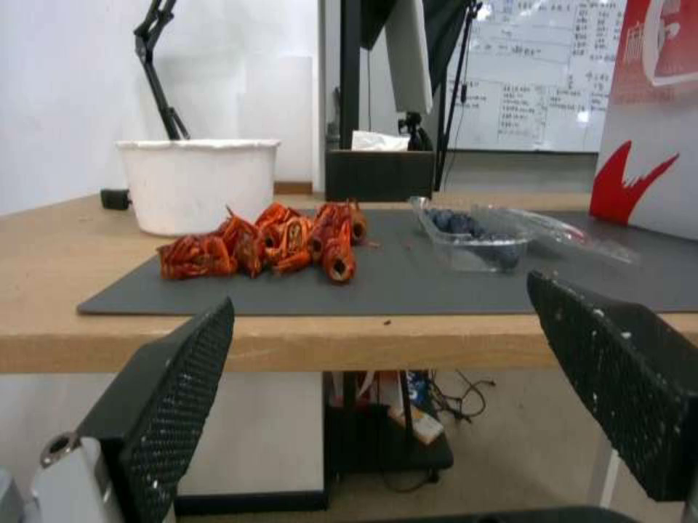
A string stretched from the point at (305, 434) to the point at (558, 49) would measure two hundred seventy-nine centimetres.
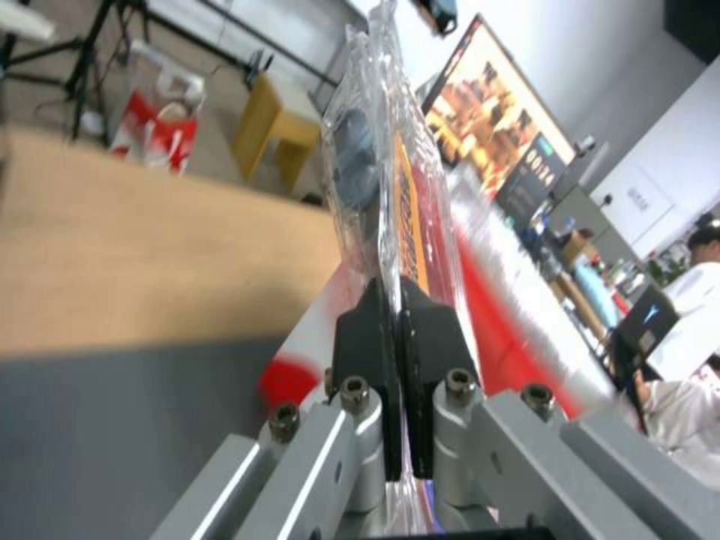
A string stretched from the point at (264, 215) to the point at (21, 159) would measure thirty-three centimetres.
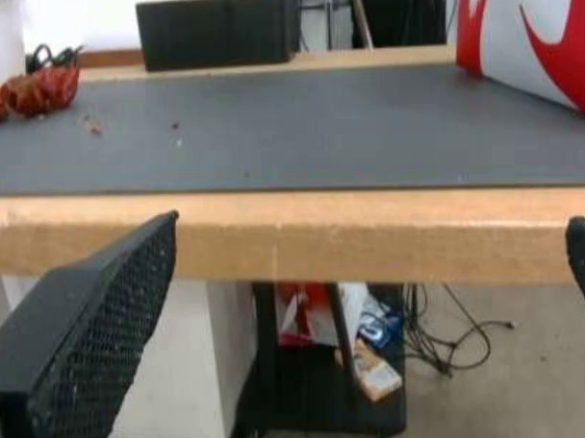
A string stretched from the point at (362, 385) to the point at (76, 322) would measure one hundred nineteen centimetres.
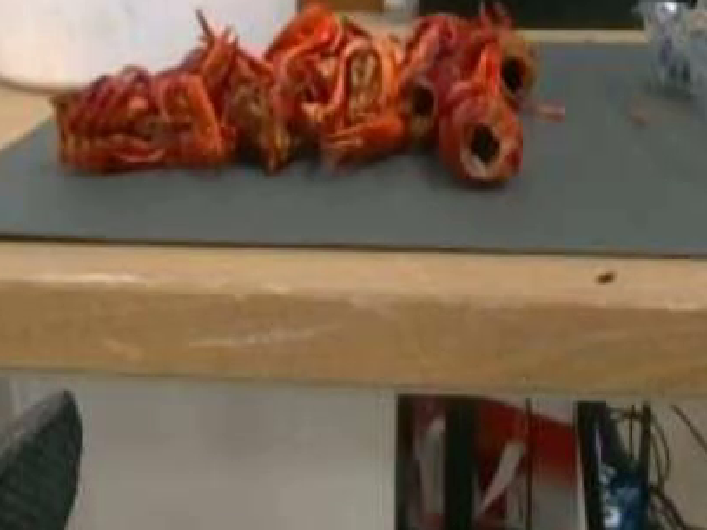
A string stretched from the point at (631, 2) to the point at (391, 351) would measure fifty-four centimetres.
